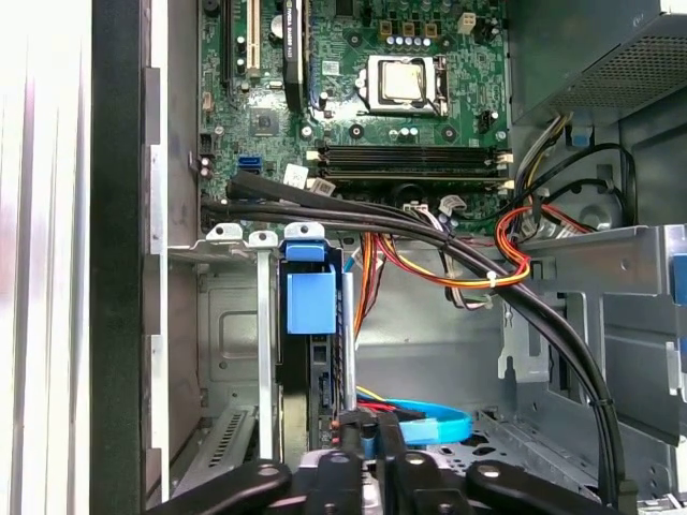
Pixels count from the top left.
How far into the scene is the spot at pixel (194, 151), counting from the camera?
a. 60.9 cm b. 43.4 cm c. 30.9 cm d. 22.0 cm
c

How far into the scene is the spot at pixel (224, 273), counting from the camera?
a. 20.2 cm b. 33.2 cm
b

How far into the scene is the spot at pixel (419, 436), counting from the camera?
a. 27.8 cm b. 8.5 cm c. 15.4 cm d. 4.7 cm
c

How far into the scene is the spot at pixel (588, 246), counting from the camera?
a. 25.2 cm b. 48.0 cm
a

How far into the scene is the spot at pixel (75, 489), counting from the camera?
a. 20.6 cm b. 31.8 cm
b

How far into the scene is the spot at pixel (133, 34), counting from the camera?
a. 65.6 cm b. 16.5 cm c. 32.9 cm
b

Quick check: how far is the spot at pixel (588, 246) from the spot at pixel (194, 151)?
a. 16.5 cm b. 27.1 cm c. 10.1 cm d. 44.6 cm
b

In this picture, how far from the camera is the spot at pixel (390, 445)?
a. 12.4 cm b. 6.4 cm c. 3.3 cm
a

